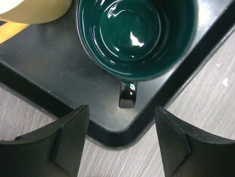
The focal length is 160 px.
Query: Gripper aimed at the dark teal cup seen at (137, 37), within 1.3 centimetres? Answer yes or no.
Result: no
Query: How far does the cream-yellow cup seen at (16, 11) sit to either side of the jaws (centimetres)? Reply in plain English.
Result: 6.4 centimetres left.
Query: camera to the cream-yellow cup seen at (16, 11) distance pls
(Unit: centimetres) Reply in plain English.
Result: The cream-yellow cup seen at (16, 11) sits about 9.7 centimetres away.
